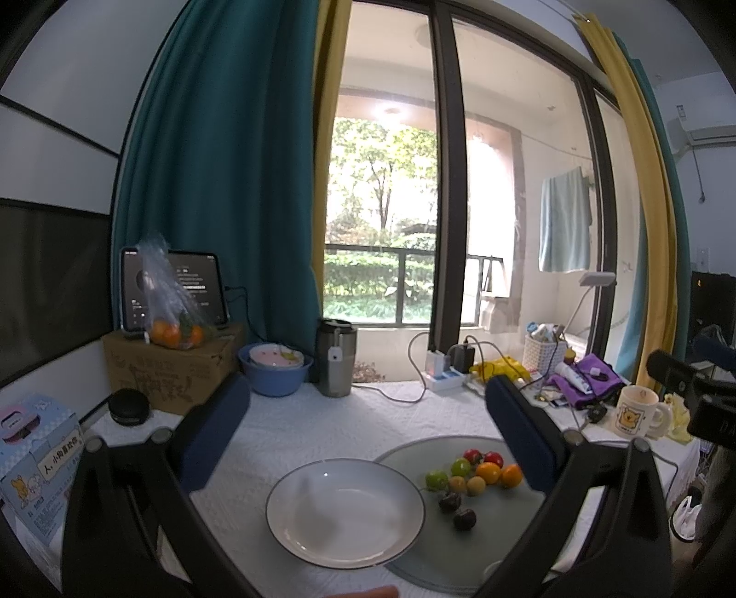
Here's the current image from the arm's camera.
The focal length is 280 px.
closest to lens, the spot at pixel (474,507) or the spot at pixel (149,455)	The spot at pixel (149,455).
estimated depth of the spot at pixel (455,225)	72.4 cm.
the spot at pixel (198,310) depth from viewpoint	45.1 cm.
